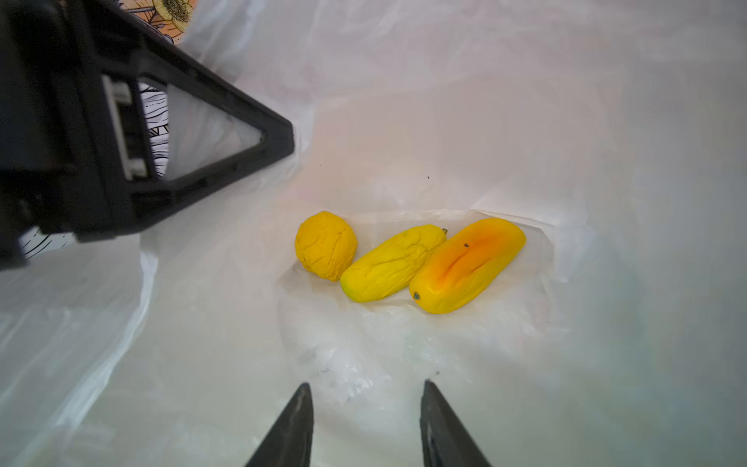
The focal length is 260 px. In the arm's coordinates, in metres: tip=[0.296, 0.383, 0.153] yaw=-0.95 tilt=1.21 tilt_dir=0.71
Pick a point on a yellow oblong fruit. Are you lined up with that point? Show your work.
Yellow oblong fruit: pixel (460, 269)
Where the gripper would land if it went straight down: (410, 449)
Gap right in the image ≈ 0.061 m
Gap up in the image ≈ 0.114 m
Image right, in the arm's axes = (cos(yaw), sin(yaw)) = (cos(-0.95), sin(-0.95)) = (0.582, -0.813)
Image up, in the arm's axes = (-sin(yaw), cos(yaw)) = (0.813, 0.582)
Move = gap right × image right + gap up × image up = 0.061 × (0.582, -0.813) + 0.114 × (0.813, 0.582) = (0.128, 0.017) m
Goal = tip + move = (0.296, 0.383) + (0.128, 0.017) = (0.424, 0.400) m
Length of the move = √(0.128² + 0.017²) = 0.129 m
Lined up (within 0.02 m)? 0.129 ≥ 0.02, so no
